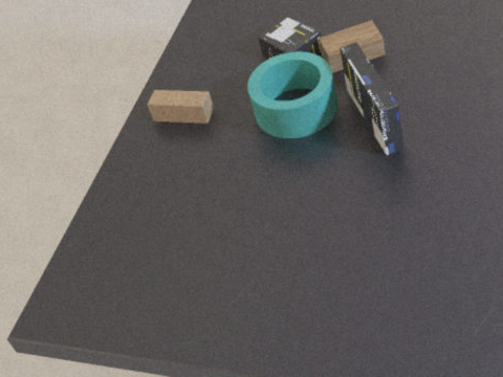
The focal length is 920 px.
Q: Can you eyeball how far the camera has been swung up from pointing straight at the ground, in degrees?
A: 44 degrees
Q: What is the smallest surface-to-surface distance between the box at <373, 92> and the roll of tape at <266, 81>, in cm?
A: 1.6cm
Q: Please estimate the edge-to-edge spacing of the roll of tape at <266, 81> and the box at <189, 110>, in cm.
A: 5.7cm
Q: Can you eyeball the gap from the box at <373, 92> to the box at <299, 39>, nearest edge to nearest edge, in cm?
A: 8.1cm
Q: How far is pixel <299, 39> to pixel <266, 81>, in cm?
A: 8.6cm
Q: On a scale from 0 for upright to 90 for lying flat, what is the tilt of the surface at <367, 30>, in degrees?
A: 90 degrees
